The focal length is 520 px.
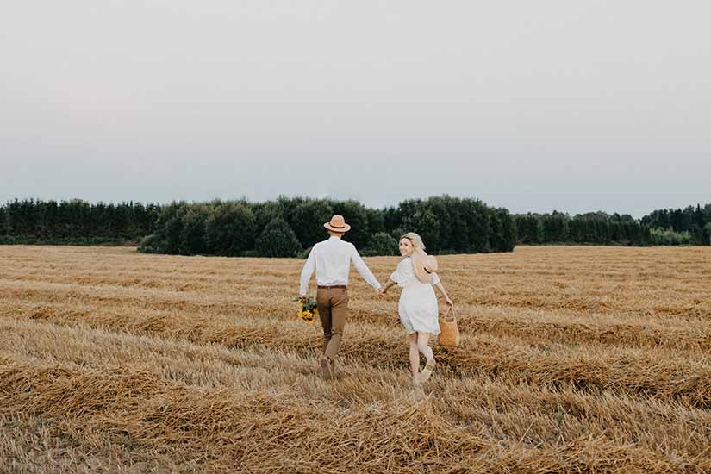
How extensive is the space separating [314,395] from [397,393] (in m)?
0.87

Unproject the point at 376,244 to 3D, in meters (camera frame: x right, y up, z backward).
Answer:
(1.74, -0.62, -43.59)

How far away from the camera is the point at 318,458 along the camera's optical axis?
3.99 metres

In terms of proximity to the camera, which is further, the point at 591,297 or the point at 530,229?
the point at 530,229

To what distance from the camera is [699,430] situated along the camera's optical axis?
4.46 m

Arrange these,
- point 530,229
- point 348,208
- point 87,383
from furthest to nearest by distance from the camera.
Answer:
1. point 530,229
2. point 348,208
3. point 87,383

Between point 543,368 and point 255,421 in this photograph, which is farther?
point 543,368

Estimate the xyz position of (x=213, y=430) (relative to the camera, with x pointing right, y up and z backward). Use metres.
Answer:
(-1.24, -1.69, -4.53)

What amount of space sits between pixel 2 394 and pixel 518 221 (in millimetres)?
67295

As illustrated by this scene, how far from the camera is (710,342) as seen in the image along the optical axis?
25.2ft

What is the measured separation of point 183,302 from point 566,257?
20641 mm

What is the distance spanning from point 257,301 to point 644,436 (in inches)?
346

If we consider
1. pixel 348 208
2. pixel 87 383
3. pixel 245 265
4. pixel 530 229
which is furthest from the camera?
pixel 530 229

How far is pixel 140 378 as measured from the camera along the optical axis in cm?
559

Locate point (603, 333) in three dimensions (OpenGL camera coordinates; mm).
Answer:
(4023, -1558, -8414)

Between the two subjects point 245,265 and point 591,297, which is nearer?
point 591,297

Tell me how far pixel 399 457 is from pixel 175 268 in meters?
18.0

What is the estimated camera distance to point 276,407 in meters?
4.82

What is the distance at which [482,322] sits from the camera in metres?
9.19

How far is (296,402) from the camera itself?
16.5ft

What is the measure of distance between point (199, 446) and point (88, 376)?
201cm

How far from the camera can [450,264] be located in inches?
888

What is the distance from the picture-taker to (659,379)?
580 centimetres
